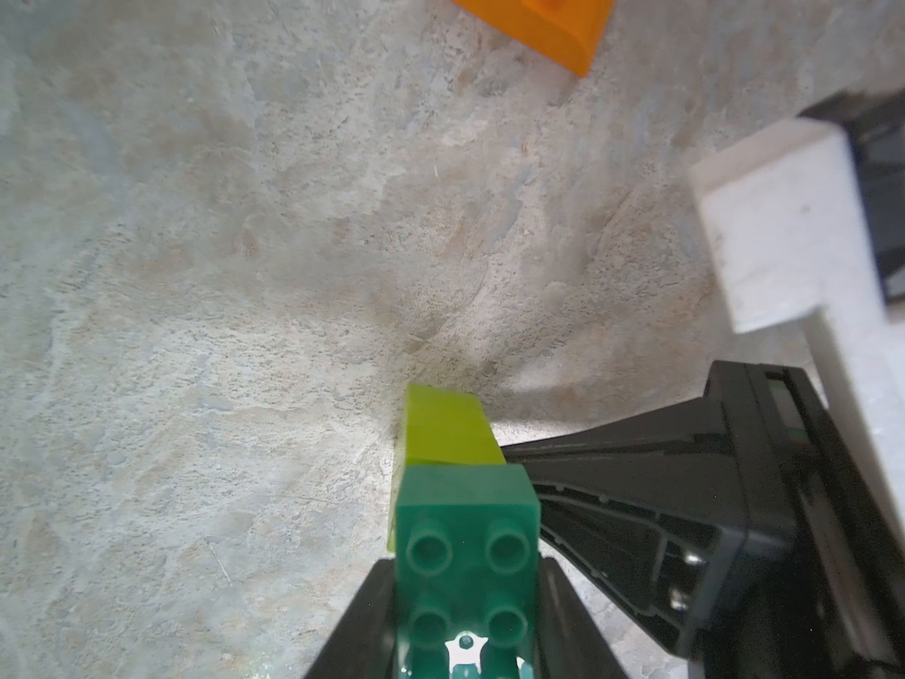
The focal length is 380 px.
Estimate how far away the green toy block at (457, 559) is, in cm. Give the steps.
Physical size: about 2.9 cm
Edge pixels: (396, 557), (537, 562)
Apparent size = sqrt((537 - 396)^2 + (562 - 557)^2) = 141 px
Distance = focal length * physical size / apparent size = 380 * 2.9 / 141 = 7.8 cm
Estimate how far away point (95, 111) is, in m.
0.117
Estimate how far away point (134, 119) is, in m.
0.119
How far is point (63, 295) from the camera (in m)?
0.130
